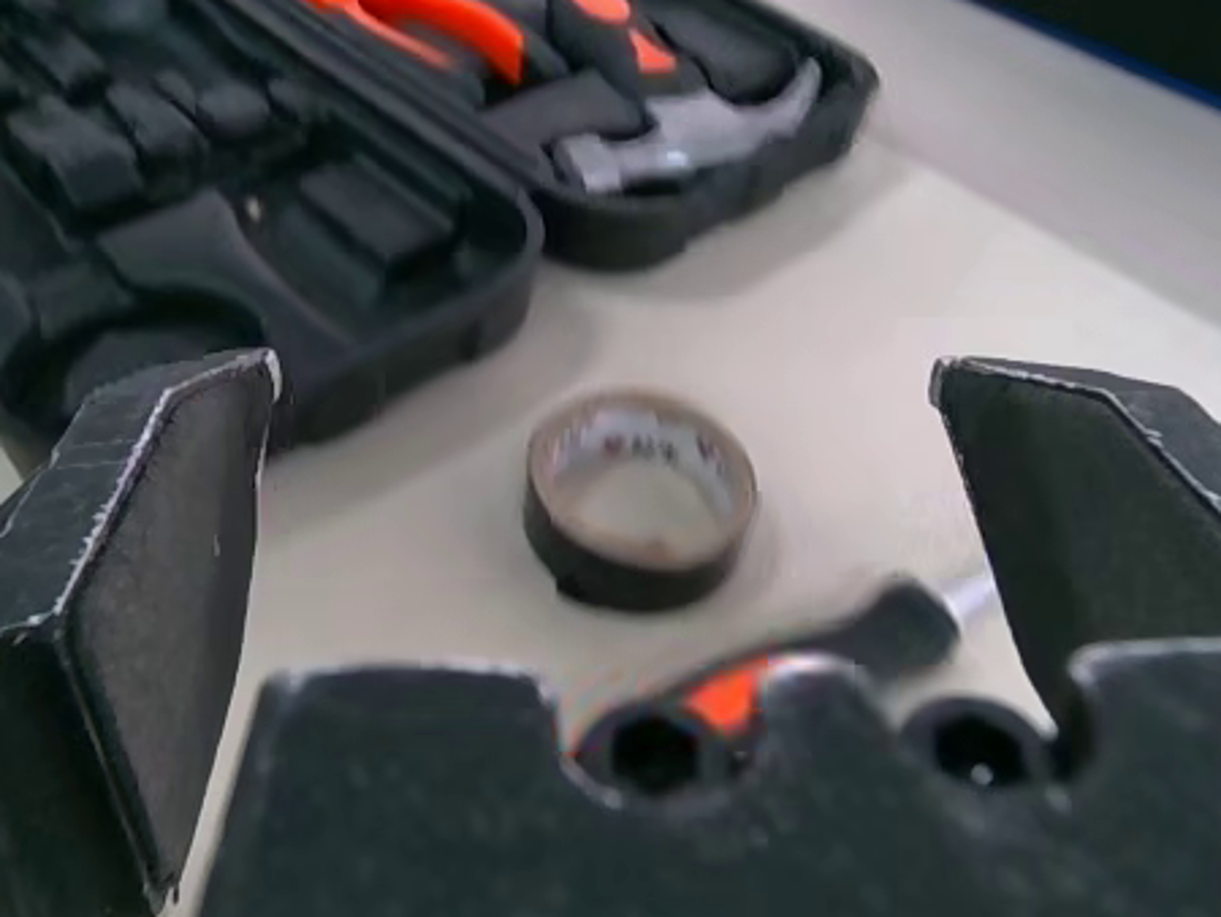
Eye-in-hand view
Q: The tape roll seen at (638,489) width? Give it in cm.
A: Somewhere near 4.8cm.
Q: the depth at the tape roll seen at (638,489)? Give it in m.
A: The depth is 0.240m.
